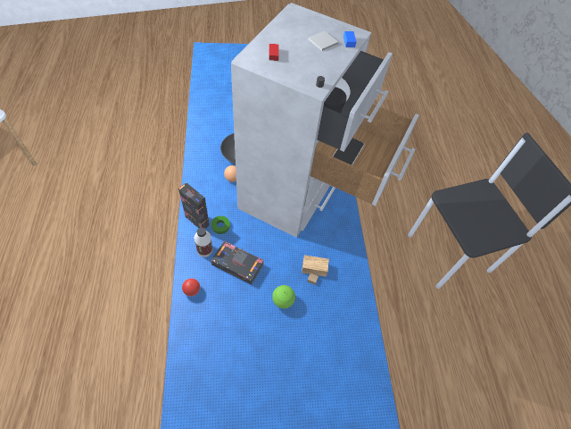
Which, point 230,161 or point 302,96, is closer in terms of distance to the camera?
point 302,96

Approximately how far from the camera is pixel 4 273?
2425 millimetres

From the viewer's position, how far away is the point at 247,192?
151.8 centimetres

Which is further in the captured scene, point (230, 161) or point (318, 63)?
point (230, 161)

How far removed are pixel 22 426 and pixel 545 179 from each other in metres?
2.84

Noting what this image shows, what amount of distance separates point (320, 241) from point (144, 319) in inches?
50.31

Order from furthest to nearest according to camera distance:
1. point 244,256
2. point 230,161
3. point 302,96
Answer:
point 230,161 → point 244,256 → point 302,96

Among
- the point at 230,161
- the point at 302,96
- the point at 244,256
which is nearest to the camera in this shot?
the point at 302,96

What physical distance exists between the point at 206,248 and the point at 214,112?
0.74 metres

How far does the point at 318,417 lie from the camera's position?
4.123 feet

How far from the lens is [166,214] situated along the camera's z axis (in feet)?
8.90

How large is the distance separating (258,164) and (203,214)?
11.90 inches

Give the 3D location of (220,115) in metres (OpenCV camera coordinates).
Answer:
(-0.298, -0.453, 1.915)

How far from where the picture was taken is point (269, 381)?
1.30 m

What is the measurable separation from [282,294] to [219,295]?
8.86 inches

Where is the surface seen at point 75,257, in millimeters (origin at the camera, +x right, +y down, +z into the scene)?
(-1259, 259, 2506)

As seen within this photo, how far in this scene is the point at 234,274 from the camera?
1.48m

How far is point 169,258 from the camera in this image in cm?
254.6

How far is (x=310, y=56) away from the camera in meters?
1.12

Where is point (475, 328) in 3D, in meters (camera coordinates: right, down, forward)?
(1.115, 0.670, 2.440)

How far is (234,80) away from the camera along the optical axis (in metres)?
1.12

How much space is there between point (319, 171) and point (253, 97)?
11.86 inches

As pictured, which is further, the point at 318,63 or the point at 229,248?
the point at 229,248
